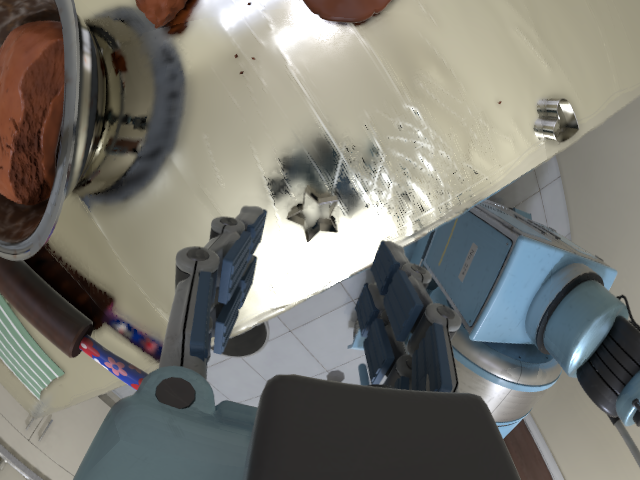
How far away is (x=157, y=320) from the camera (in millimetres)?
288

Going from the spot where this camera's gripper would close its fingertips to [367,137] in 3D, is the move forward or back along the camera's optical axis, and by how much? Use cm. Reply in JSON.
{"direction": "forward", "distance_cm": 6.9}

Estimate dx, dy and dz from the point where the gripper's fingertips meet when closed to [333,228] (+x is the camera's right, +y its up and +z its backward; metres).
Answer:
(0.014, 0.029, -0.089)

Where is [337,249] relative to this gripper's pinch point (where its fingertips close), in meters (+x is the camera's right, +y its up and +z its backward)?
(0.018, 0.012, -0.106)

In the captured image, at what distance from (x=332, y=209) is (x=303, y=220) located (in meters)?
0.028

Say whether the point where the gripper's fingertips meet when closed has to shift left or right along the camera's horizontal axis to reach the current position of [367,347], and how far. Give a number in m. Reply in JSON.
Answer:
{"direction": "right", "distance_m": 0.027}

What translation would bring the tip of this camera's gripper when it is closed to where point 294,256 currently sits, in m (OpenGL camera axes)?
(-0.019, 0.006, -0.108)

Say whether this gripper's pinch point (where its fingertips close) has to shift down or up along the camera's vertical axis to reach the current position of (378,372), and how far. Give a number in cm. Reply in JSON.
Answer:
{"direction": "down", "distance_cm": 3.8}

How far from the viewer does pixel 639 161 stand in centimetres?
48.2

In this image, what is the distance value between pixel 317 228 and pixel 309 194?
0.031 meters

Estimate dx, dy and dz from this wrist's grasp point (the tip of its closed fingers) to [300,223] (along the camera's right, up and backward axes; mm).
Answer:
(-12, 33, -81)

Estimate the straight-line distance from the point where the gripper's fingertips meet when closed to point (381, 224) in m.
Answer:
0.116

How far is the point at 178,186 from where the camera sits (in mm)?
231

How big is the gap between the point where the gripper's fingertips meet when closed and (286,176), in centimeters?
11.0

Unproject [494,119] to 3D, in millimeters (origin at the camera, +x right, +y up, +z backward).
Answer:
(149, 103, -207)

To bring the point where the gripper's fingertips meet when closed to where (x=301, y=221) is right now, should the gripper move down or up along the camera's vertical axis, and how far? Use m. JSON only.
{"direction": "up", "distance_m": 0.035}

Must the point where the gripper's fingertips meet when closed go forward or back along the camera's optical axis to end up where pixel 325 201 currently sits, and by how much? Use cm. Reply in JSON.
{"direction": "forward", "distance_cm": 7.7}

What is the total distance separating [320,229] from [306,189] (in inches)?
1.30

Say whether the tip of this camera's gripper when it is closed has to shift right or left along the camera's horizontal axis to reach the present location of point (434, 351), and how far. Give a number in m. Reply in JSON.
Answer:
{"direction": "right", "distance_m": 0.039}

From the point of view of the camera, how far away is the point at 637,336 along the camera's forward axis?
24.0 cm
